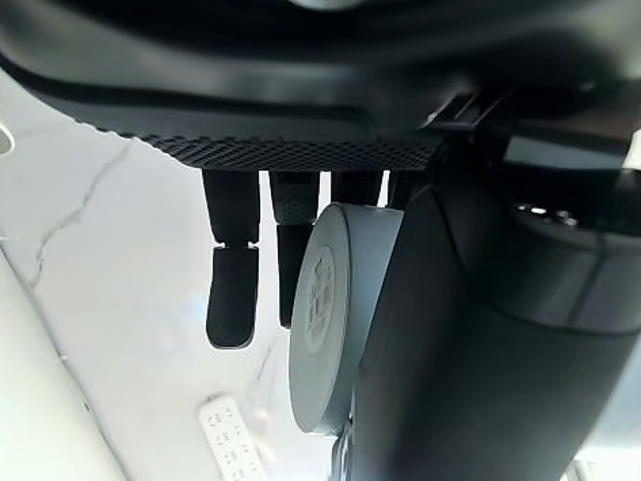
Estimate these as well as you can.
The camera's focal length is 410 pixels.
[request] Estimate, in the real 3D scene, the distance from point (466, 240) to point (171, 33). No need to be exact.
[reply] 49mm
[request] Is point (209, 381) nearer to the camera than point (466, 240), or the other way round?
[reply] point (466, 240)
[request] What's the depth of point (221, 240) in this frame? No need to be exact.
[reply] 152mm
